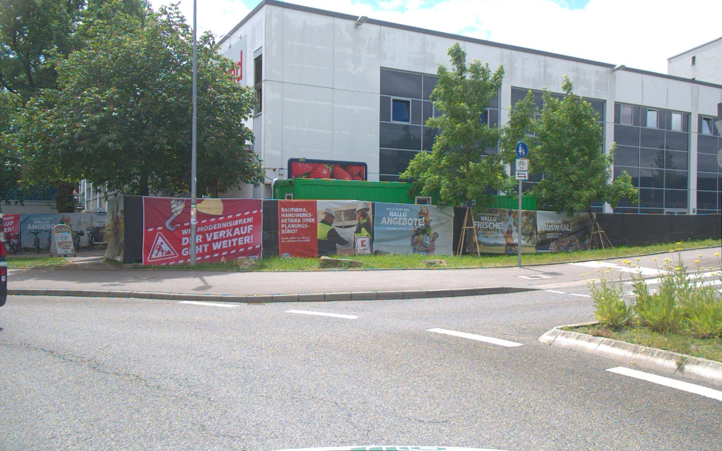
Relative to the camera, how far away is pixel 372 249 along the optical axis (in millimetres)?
21074

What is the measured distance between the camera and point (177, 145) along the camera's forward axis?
17063 mm

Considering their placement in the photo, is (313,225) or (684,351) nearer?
(684,351)

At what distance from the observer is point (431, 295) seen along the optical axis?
11913 mm

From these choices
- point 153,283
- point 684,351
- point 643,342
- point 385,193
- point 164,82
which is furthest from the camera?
point 385,193

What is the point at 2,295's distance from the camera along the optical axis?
8801 mm

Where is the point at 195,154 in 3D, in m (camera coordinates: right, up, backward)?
(-4.80, 1.79, -16.96)

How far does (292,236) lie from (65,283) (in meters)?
7.10

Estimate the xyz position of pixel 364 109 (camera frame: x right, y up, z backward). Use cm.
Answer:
(-12, 490, -2793)

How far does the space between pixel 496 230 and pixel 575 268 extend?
824 centimetres

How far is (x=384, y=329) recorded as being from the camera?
8.60m

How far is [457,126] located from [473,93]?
281 centimetres

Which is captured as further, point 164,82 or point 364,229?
point 364,229

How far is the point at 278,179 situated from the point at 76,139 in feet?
34.7

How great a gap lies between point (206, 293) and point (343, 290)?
278 cm

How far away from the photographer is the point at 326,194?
21680 mm

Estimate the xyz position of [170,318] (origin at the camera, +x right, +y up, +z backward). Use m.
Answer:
(-3.24, -1.52, -10.05)

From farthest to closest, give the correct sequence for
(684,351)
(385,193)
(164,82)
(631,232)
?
(631,232) > (385,193) > (164,82) > (684,351)

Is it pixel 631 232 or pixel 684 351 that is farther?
pixel 631 232

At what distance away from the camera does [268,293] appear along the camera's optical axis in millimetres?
12039

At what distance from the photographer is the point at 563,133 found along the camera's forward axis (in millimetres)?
25510

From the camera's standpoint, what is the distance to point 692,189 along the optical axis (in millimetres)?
39671

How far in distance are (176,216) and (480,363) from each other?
44.6 ft
